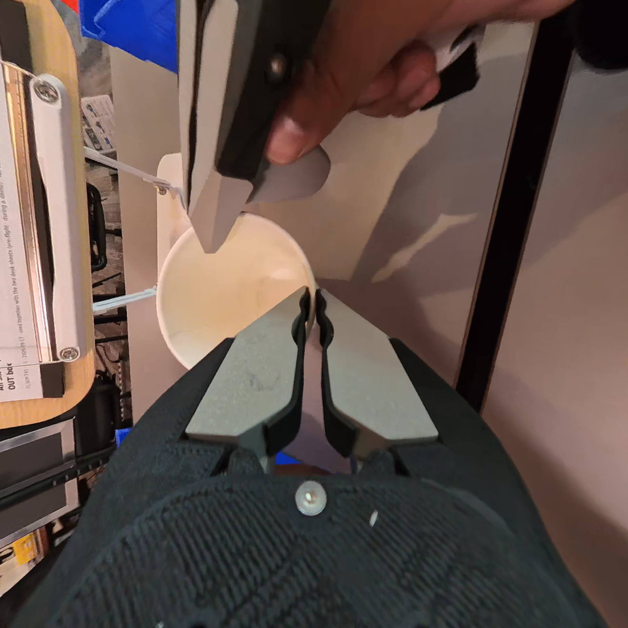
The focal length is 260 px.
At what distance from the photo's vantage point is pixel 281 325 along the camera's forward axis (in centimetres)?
10.1

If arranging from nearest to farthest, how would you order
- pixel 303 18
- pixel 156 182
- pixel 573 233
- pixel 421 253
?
pixel 303 18 < pixel 573 233 < pixel 421 253 < pixel 156 182

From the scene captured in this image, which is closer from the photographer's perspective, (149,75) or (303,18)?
(303,18)

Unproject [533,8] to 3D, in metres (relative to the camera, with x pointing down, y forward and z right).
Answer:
(-0.101, 0.087, 0.072)

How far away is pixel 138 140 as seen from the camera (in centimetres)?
41.1

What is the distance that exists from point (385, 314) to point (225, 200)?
5.95 inches

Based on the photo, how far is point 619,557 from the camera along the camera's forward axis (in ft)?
0.494

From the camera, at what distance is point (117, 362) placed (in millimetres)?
2645

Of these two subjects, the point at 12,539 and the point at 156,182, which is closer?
the point at 156,182

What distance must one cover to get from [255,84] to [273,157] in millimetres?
30

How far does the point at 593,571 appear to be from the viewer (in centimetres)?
15.8

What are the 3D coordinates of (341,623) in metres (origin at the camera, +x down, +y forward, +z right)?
(0.043, 0.037, 0.004)

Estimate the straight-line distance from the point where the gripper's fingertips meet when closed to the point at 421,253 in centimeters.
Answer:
9.4

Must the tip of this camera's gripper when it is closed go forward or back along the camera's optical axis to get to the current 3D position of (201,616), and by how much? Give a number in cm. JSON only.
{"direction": "back", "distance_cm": 11.5}

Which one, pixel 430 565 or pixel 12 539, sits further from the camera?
pixel 12 539

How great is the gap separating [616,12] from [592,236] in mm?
93

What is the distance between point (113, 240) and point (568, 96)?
304.1cm

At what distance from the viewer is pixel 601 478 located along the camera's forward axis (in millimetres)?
151

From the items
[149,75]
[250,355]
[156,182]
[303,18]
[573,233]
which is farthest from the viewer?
[149,75]

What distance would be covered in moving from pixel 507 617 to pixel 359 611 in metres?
0.021

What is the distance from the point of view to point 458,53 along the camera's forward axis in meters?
0.113

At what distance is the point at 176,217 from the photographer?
0.365 m

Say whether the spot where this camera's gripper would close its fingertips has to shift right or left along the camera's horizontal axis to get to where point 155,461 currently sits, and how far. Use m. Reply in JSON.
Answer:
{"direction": "left", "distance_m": 0.035}

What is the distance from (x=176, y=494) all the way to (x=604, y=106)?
238 millimetres

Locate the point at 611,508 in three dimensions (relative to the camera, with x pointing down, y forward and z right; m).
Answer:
(0.111, 0.150, 0.170)

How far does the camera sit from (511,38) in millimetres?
151

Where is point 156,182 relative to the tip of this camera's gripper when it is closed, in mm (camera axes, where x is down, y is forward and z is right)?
(-148, 175, -196)
